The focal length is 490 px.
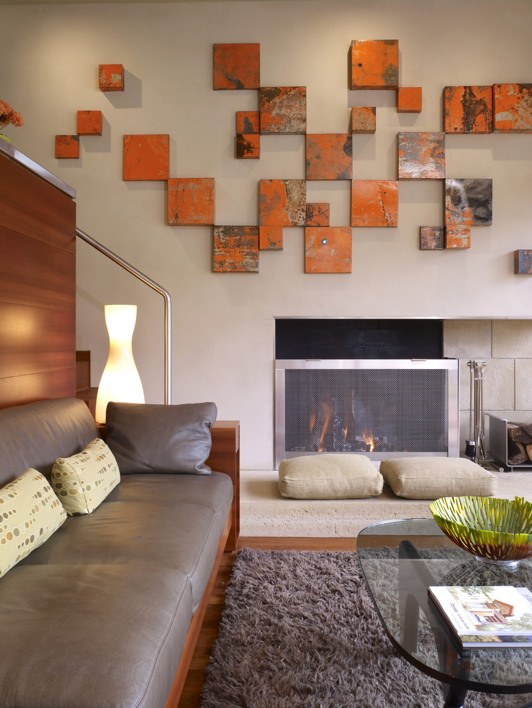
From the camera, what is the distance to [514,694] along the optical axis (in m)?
1.02

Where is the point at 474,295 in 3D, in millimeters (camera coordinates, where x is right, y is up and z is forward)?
(1569, 441, 3682)

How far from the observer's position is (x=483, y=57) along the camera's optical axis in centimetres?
365

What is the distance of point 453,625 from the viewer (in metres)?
1.09

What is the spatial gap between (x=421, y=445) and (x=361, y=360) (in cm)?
80

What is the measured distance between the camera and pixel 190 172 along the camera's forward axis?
3701 mm

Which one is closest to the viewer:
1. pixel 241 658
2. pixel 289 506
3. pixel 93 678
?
pixel 93 678

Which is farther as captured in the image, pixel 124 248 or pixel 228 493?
pixel 124 248

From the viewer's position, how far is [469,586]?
128 centimetres

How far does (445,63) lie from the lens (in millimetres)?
3662

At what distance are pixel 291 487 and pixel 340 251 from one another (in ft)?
5.82

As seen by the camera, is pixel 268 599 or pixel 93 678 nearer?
pixel 93 678

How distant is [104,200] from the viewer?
12.2ft

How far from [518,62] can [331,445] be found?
10.5 ft

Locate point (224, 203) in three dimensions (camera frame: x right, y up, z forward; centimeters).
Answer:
(-31, 114, 370)

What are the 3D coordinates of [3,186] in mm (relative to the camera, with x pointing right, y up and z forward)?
(-1079, 692, 2018)

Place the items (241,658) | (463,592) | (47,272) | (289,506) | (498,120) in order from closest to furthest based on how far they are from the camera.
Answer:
(463,592), (241,658), (47,272), (289,506), (498,120)

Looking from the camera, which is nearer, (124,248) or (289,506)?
(289,506)

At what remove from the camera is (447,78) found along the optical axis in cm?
367

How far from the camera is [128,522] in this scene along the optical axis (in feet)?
5.19

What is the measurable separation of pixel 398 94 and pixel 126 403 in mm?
3014

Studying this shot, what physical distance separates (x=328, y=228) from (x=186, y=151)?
1.22m

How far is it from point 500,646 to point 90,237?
2.93 metres
